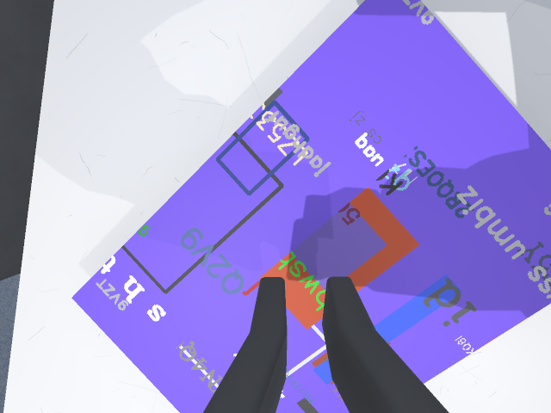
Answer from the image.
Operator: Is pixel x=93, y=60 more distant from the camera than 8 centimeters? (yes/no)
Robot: Yes.
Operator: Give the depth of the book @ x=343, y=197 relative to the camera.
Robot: ~11.1 centimeters.
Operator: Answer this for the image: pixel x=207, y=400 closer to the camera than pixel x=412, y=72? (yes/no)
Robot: No.
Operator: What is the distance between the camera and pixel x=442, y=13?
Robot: ~11.3 centimeters.
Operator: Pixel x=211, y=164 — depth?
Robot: ~11.6 centimeters.
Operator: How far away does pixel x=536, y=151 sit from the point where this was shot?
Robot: ~10.0 centimeters.
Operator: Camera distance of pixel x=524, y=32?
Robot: ~11.0 centimeters.
